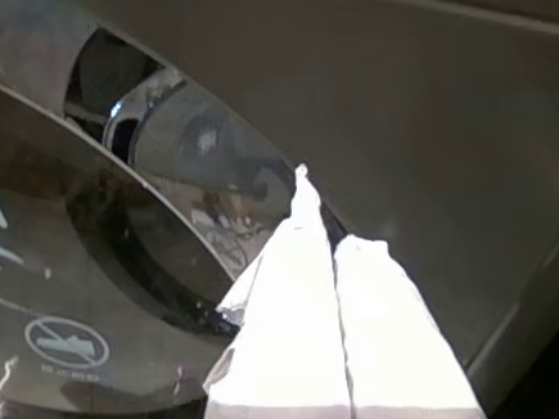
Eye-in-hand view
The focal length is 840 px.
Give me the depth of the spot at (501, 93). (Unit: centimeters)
Approximately 28.9 cm
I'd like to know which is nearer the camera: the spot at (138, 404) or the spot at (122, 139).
The spot at (122, 139)
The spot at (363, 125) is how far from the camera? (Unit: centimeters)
Approximately 31.0 cm
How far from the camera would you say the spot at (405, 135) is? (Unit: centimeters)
Approximately 31.1 cm
